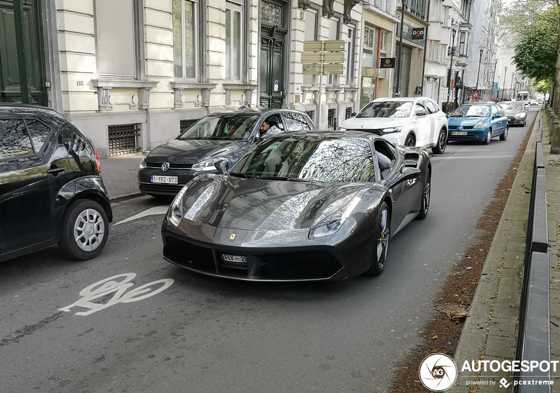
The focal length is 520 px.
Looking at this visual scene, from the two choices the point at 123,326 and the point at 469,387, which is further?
the point at 123,326

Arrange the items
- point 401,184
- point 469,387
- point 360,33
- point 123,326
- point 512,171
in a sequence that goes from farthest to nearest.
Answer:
point 360,33 → point 512,171 → point 401,184 → point 123,326 → point 469,387

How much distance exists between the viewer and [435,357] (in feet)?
12.0

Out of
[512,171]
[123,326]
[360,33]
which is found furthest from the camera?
[360,33]

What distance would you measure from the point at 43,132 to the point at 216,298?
252 centimetres

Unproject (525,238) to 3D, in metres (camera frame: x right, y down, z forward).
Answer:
(2.97, 0.50, 6.34)

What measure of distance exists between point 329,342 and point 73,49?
35.8ft

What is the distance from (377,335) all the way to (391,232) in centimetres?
184

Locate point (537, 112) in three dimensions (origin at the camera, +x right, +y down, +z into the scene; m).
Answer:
(30.74, -10.00, 62.44)

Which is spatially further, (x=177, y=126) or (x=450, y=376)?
(x=177, y=126)

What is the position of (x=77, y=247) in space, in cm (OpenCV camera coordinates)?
(-216, 55, 559)

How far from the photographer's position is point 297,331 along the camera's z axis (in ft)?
13.2

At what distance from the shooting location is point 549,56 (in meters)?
55.8

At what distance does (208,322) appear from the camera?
417 cm

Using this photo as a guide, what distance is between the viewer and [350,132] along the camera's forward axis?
6.40 meters

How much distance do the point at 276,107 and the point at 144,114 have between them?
9325 mm

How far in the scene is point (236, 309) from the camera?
14.4ft

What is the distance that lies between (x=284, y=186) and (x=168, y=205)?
4058 millimetres

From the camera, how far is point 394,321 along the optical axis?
429 centimetres

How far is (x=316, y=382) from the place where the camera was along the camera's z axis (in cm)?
331

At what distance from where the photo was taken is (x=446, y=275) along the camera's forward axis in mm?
5430

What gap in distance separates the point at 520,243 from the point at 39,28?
1104 centimetres

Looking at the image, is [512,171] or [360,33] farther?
[360,33]
